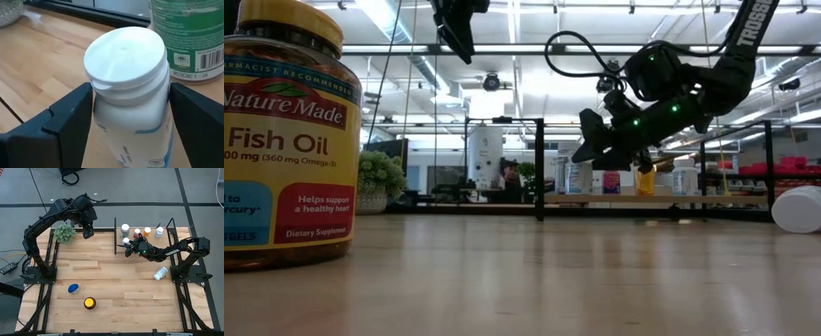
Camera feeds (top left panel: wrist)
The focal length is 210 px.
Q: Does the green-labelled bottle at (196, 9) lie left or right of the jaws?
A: Right.
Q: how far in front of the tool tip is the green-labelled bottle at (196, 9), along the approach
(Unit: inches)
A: Approximately 1.3 in.
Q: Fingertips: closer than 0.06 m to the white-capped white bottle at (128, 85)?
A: Yes.
